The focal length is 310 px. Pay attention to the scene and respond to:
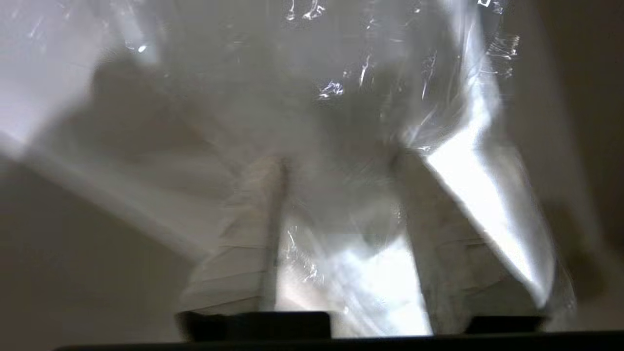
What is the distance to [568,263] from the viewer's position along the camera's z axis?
21.6 centimetres

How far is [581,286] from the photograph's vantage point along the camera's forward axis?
8.32 inches

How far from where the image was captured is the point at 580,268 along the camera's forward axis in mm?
214
